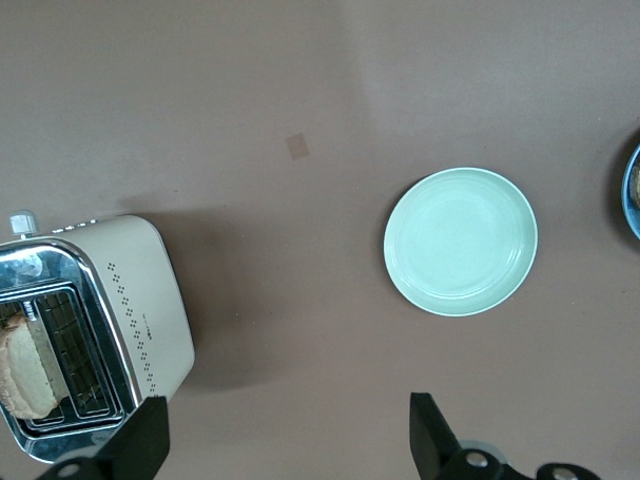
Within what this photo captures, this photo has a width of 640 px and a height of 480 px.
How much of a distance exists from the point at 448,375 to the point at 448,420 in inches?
3.04

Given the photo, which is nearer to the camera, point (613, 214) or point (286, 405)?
point (613, 214)

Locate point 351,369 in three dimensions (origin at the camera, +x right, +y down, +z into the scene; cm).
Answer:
(4.7, 19.3, 60.3)

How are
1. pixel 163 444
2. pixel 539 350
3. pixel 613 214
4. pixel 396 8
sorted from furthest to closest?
pixel 539 350 → pixel 613 214 → pixel 396 8 → pixel 163 444

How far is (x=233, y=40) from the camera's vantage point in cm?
51.7

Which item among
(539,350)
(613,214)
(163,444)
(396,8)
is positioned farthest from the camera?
(539,350)

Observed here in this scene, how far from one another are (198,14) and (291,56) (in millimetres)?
126

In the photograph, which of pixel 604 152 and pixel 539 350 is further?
pixel 539 350

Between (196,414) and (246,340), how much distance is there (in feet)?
0.50

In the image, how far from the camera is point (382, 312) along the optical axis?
0.58 metres

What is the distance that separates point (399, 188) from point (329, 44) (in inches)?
7.92

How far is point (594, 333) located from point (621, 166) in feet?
0.77

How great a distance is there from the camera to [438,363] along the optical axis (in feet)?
1.95

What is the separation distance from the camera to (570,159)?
531mm

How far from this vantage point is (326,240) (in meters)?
0.56

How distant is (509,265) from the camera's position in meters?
0.55

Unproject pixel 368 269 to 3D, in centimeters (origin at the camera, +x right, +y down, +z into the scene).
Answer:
(6.7, 4.1, 57.0)

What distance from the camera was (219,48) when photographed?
1.704 feet

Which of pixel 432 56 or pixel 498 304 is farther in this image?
pixel 498 304

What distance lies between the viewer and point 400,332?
588 mm

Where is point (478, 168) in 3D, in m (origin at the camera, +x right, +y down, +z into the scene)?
(0.207, -0.094, 0.538)

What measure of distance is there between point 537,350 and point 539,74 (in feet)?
1.23

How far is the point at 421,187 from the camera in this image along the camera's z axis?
1.749 feet
